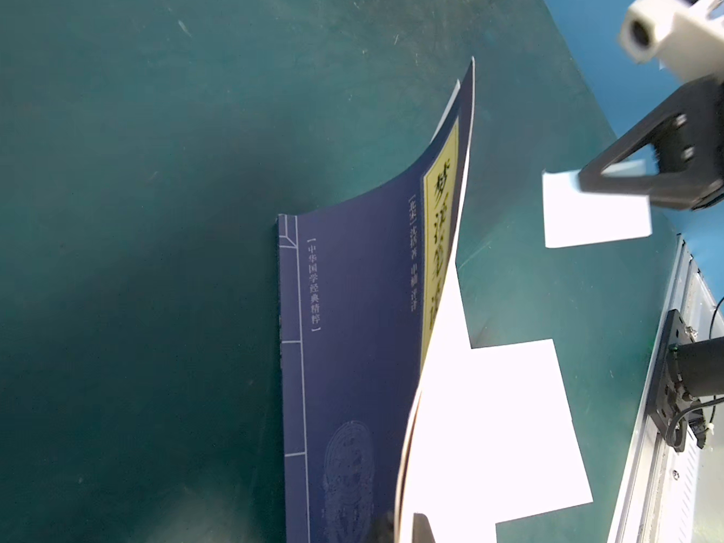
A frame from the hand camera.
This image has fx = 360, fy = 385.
Prompt: How far back from the lens is pixel (x=26, y=416)? Measure in meters. No need to be exact. Use a full sentence.
Response: In camera coordinates, pixel (x=26, y=416) has a depth of 0.13 m.

Prompt: When you look at this photo, can you tell me which of the two, pixel (x=80, y=493) or pixel (x=529, y=483), is positioned farther away from the camera that took it? Use a full sentence.
Response: Checking pixel (x=80, y=493) against pixel (x=529, y=483), the farther from the camera turns out to be pixel (x=529, y=483).

Prompt: Give the depth of pixel (x=326, y=173) relative to the camera. Measure in meters. No need to be exact. Use a full sentence.
Response: The camera is separated from pixel (x=326, y=173) by 0.22 m.

Prompt: Give me the range from the camera to pixel (x=215, y=15). Measure in meters. No need to be exact. Use a full sentence.
Response: In this image, the depth of pixel (x=215, y=15) is roughly 0.22 m.

Prompt: Camera-wise, pixel (x=522, y=423) or pixel (x=31, y=295), which is closer? Use a full sentence.
Response: Between pixel (x=522, y=423) and pixel (x=31, y=295), the one closer to the camera is pixel (x=31, y=295).

